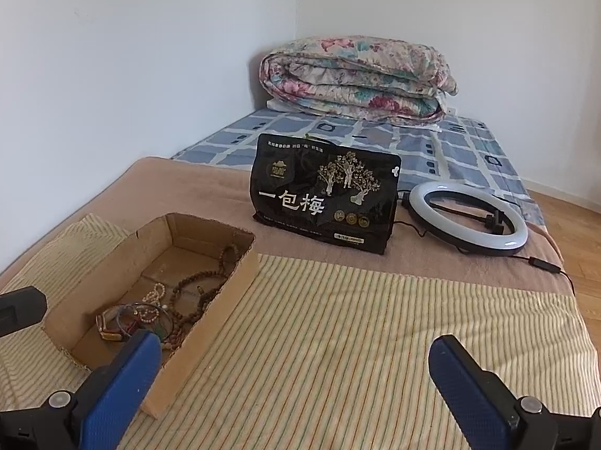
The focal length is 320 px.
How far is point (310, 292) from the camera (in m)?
0.419
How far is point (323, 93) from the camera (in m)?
1.132
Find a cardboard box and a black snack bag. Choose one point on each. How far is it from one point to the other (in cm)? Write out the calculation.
Cardboard box: pixel (173, 246), depth ≈ 48.7 cm
Black snack bag: pixel (320, 190), depth ≈ 49.5 cm
Difference in the image plane ≈ 24.5 cm
Depth difference = 49.5 − 48.7 = 0.8 cm
Distance = √(difference in the image plane² + depth difference²) = √(24.5² + 0.8²) = 24.5 cm
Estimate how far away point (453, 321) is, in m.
0.364
